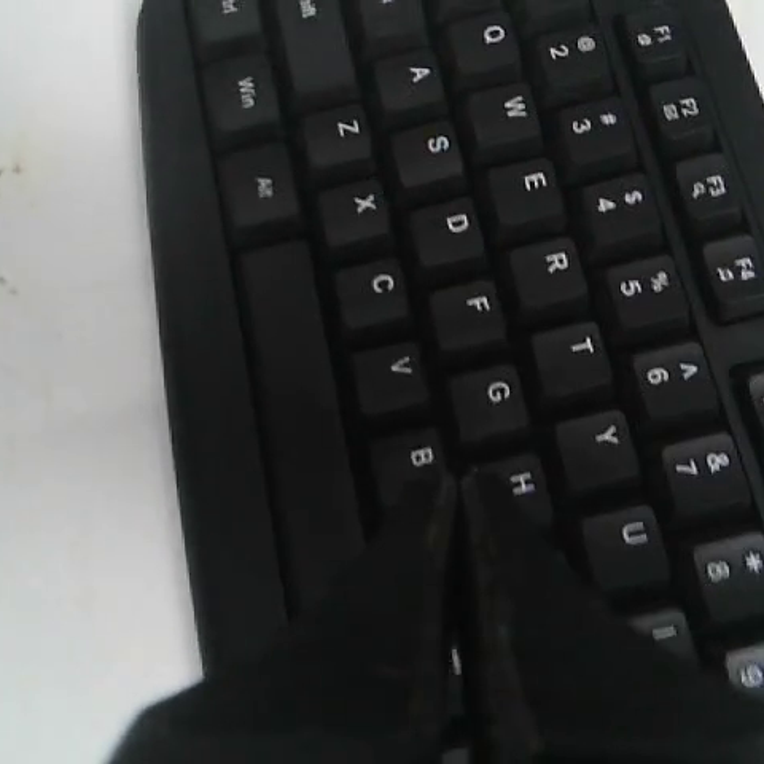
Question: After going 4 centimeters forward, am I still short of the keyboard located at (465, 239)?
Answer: yes

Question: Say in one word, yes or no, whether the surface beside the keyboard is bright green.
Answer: No

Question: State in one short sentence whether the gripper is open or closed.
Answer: The gripper looks closed, or very nearly so.

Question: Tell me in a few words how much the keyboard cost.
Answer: Can't tell from the photo.

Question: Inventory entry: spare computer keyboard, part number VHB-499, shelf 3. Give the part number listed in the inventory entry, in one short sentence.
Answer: The part number is VHB-499.

